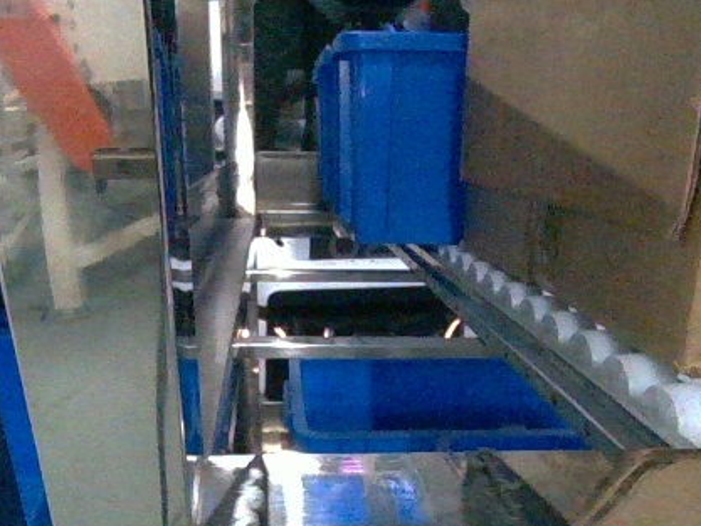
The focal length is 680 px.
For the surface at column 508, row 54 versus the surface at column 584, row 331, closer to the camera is the surface at column 584, row 331.
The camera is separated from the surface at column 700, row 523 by 20.9 cm.
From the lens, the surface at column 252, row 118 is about 87.0 cm away.
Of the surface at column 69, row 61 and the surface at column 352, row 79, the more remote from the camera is the surface at column 352, row 79.
